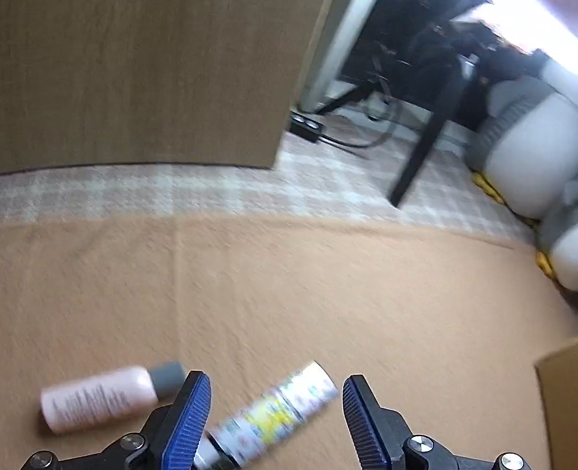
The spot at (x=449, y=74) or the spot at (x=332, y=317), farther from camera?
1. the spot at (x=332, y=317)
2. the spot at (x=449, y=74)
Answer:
2
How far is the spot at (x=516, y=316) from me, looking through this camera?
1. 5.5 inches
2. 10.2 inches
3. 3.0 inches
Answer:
2
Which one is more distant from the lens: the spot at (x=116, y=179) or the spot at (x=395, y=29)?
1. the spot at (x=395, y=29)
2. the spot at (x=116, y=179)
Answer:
1
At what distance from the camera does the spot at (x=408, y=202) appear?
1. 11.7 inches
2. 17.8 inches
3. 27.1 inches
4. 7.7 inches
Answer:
1
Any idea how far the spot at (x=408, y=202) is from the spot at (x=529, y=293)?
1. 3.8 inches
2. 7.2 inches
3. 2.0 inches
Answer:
2
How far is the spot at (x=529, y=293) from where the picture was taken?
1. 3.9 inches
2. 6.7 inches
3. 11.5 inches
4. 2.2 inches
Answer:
3
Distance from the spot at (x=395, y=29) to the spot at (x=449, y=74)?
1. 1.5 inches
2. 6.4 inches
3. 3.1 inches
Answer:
3
